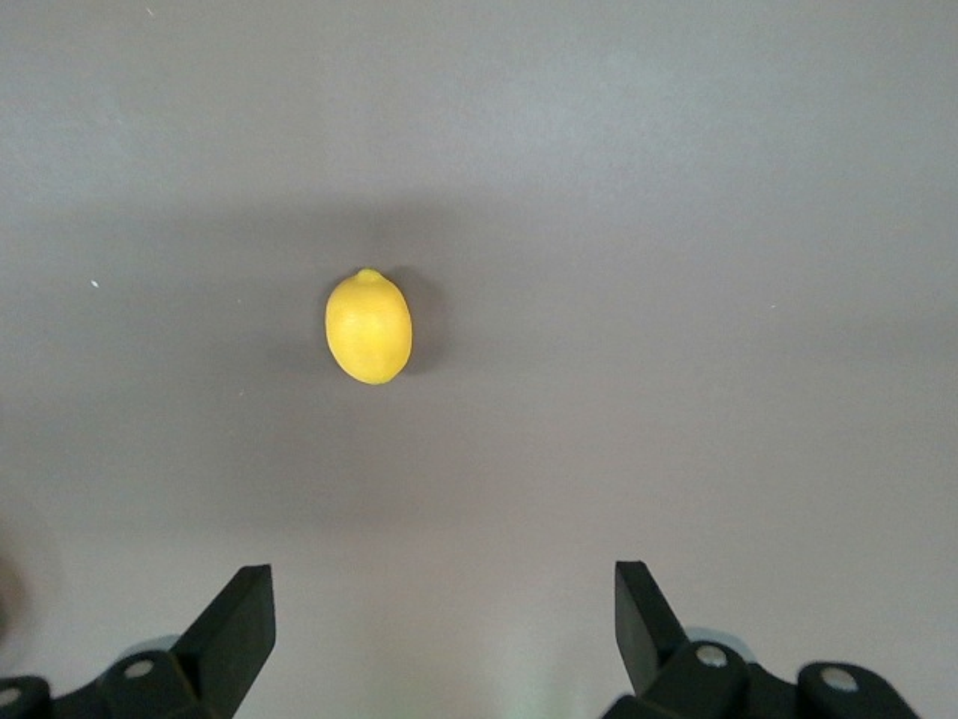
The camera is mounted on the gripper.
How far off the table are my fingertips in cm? 33 cm.
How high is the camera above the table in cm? 47 cm.
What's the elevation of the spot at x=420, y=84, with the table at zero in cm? 0 cm.
